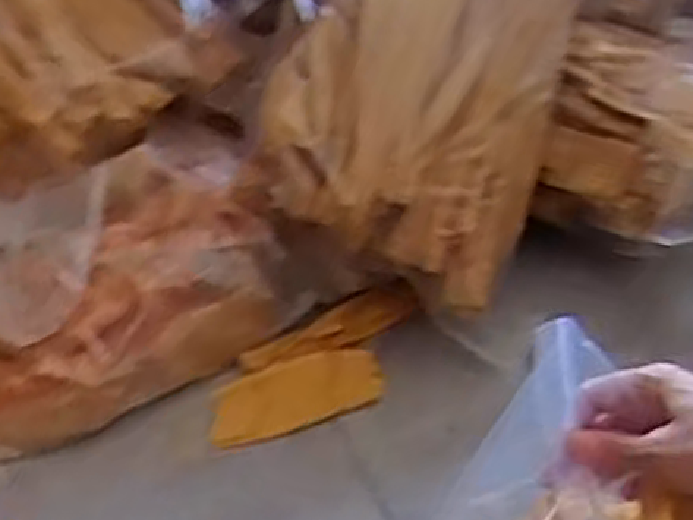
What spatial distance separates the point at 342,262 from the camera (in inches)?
42.11

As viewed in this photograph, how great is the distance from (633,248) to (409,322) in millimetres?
247

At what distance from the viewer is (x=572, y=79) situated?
1142mm

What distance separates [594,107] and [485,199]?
0.626 ft

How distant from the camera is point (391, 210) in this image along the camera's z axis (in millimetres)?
1001

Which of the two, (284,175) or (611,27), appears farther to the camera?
(611,27)

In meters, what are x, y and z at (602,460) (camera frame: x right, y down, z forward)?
(0.131, 0.102, 0.538)

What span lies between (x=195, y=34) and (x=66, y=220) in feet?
0.848

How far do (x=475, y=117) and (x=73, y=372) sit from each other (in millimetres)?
468

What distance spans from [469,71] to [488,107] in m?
0.042

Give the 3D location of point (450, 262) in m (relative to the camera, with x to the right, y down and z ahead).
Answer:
(0.104, 0.003, 1.051)

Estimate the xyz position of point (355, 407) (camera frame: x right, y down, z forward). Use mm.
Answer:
(9, 145, 1035)

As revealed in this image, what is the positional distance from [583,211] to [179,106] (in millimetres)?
462

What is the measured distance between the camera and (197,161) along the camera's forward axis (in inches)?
43.10

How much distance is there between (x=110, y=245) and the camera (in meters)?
1.038

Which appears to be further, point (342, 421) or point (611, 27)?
point (611, 27)

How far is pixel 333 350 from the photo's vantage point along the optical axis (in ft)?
3.490

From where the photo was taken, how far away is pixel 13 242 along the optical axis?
3.432 ft

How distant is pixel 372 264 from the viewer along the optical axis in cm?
105.4

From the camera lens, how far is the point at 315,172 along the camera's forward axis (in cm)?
101.2

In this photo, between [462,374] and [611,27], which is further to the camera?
[611,27]
